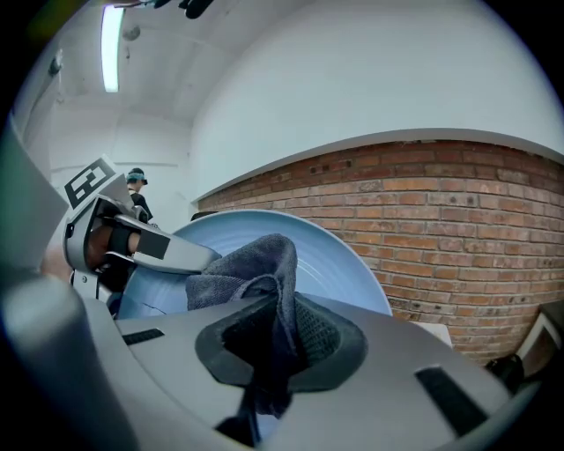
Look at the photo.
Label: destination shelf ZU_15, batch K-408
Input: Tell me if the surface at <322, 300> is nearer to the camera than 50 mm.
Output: no
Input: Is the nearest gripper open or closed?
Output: It is closed.
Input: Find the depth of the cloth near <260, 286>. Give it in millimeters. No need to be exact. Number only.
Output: 102
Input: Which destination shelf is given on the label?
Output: ZU_15
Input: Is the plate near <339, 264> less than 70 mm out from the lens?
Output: no
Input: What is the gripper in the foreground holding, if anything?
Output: It is holding a dark blue-grey cloth.
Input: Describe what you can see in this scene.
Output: A gripper in the foreground has a dark blue-grey cloth in its jaws, in front of a light blue plate. A second gripper with a black and white marker is at the left edge of the plate. Behind them are a red brick wall, white upper walls, a bright ceiling light and a person wearing a cap.
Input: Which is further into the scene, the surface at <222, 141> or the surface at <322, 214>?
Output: surface at <222, 141>
